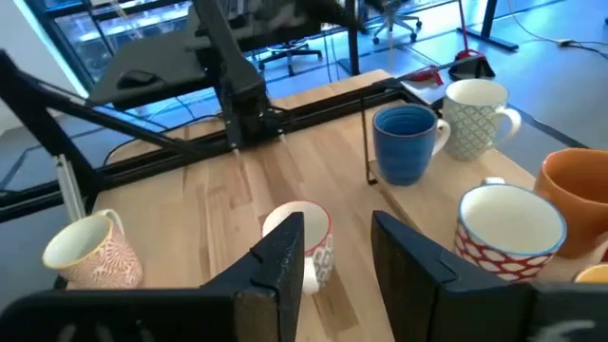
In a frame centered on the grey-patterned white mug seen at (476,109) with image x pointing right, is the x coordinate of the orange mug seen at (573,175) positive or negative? Positive.
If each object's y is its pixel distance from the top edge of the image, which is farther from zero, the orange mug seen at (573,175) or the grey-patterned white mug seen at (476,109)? The orange mug.
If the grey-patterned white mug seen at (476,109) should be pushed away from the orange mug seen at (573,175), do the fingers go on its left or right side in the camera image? Right.
